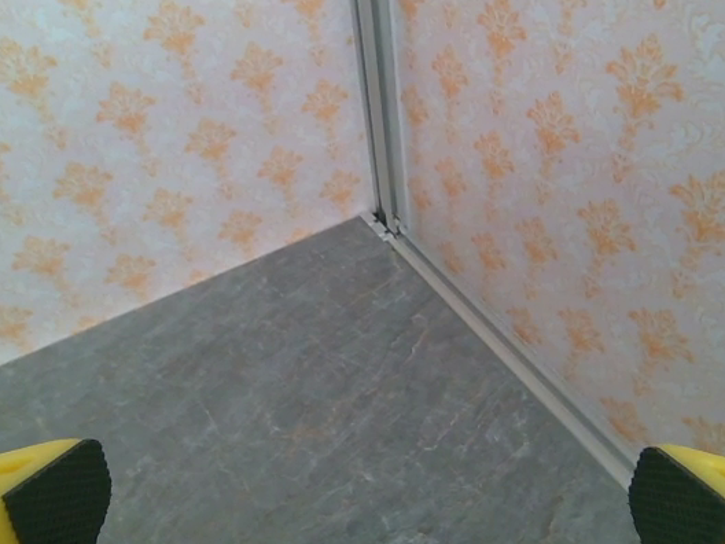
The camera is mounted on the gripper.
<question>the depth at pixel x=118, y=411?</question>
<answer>Approximately 54.4 centimeters.</answer>
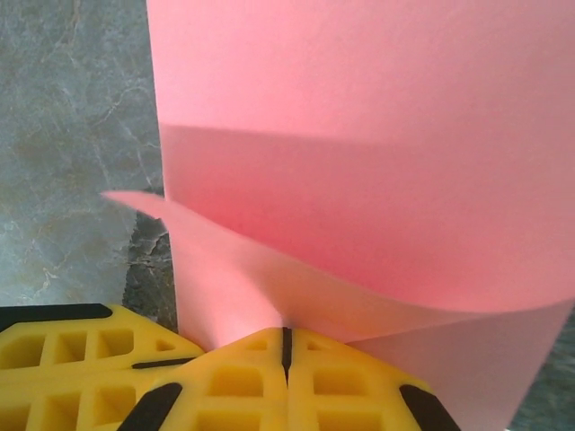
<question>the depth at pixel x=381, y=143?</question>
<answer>Approximately 6.4 centimeters.</answer>
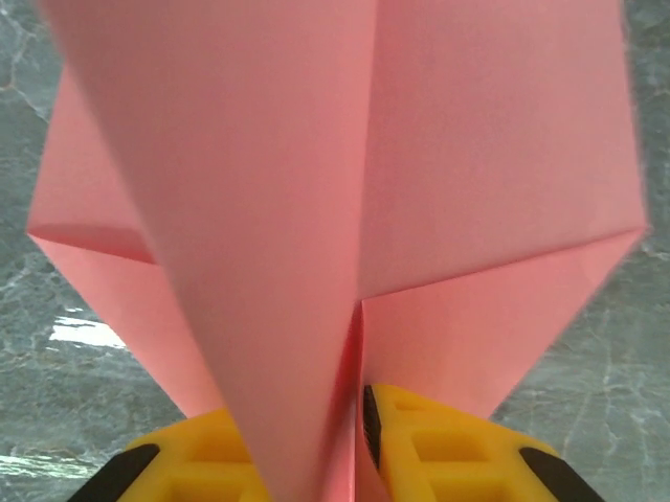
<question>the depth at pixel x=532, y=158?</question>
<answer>Approximately 7.7 centimeters.</answer>
